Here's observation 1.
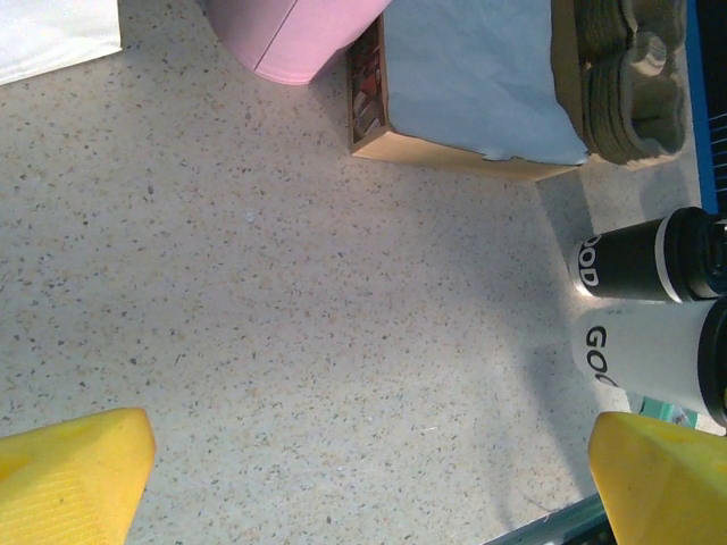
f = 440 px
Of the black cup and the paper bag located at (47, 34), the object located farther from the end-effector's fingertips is the black cup.
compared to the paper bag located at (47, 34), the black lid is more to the right in this shot.
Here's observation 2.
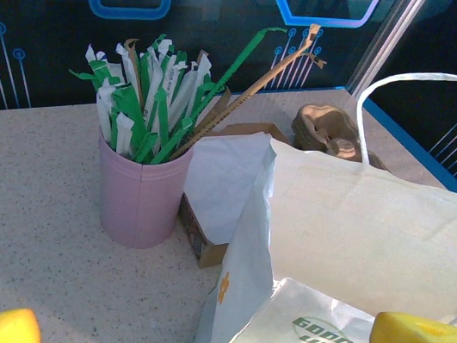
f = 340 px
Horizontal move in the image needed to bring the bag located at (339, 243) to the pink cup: left.
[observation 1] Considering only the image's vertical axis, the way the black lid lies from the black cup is down.
